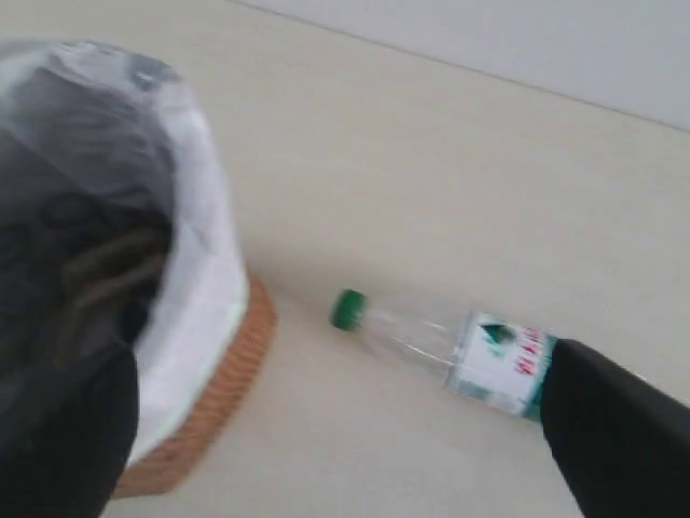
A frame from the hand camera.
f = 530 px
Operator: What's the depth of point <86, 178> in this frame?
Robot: Approximately 14.6 inches.
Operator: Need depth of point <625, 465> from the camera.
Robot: Approximately 3.2 inches.
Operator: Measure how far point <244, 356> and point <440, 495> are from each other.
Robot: Approximately 7.0 inches.
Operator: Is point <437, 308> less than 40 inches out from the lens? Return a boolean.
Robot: True
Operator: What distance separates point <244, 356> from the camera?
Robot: Approximately 14.6 inches.
